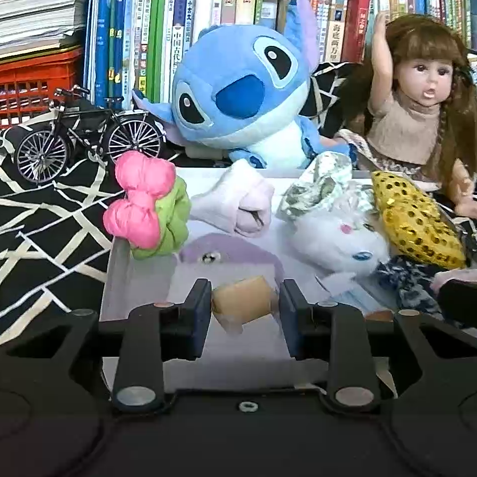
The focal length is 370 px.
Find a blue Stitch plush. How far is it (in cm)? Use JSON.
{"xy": [245, 99], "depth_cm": 33.9}
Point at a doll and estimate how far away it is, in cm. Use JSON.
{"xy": [420, 119], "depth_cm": 41.1}
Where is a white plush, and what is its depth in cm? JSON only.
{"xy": [338, 241], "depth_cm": 27.3}
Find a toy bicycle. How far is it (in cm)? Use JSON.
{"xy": [86, 138], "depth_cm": 40.6}
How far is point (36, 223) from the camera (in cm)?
31.6
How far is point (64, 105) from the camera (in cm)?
37.4
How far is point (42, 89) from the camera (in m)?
0.383
